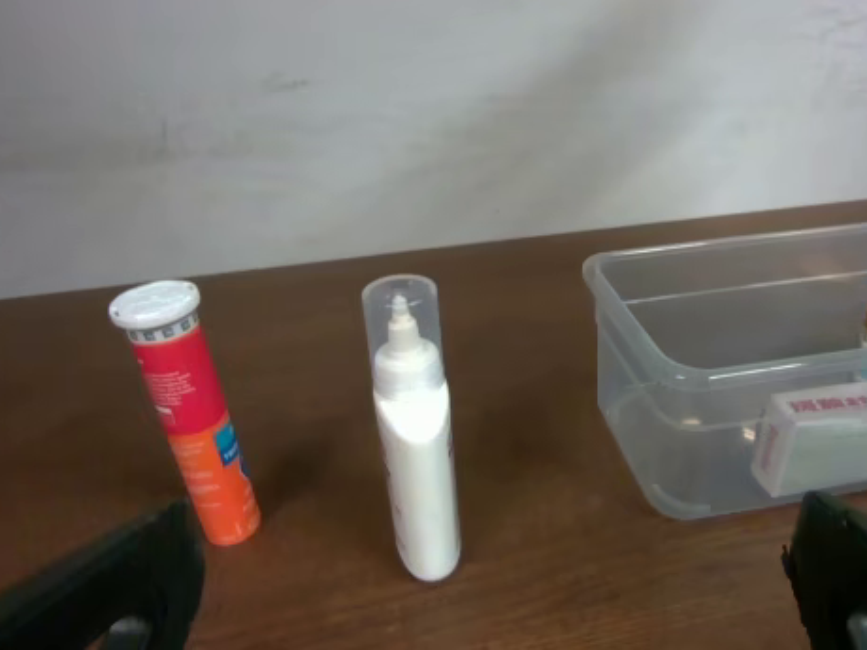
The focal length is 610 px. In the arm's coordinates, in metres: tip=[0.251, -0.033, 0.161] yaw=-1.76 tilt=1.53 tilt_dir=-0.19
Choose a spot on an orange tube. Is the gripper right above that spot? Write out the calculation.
Orange tube: at (189, 415)
Spot straight below the gripper: below the picture
Error right in the picture ≈ -0.141 m
Error up in the picture ≈ 0.149 m
Picture right, in the arm's axes = (cos(yaw), sin(yaw)) = (cos(-1.76), sin(-1.76)) = (-0.188, -0.982)
Picture up, in the arm's axes = (-sin(yaw), cos(yaw)) = (0.982, -0.188)
Move = error right × picture right + error up × picture up = -0.141 × (-0.188, -0.982) + 0.149 × (0.982, -0.188) = (0.173, 0.110) m
New position = tip + move = (0.251, -0.033) + (0.173, 0.110) = (0.424, 0.077) m
Distance to move = √(0.173² + 0.110²) = 0.205 m
Lined up (within 0.02 m)? 0.205 ≥ 0.02, so no
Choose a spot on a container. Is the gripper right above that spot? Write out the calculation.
Container: at (688, 406)
Spot straight below the gripper: below the picture
Error right in the picture ≈ 0.081 m
Error up in the picture ≈ 0.148 m
Picture right, in the arm's axes = (cos(yaw), sin(yaw)) = (cos(-1.76), sin(-1.76)) = (-0.188, -0.982)
Picture up, in the arm's axes = (-sin(yaw), cos(yaw)) = (0.982, -0.188)
Move = error right × picture right + error up × picture up = 0.081 × (-0.188, -0.982) + 0.148 × (0.982, -0.188) = (0.130, -0.107) m
New position = tip + move = (0.251, -0.033) + (0.130, -0.107) = (0.381, -0.140) m
Distance to move = √(0.130² + (-0.107)²) = 0.168 m
Lined up (within 0.02 m)? 0.168 ≥ 0.02, so no
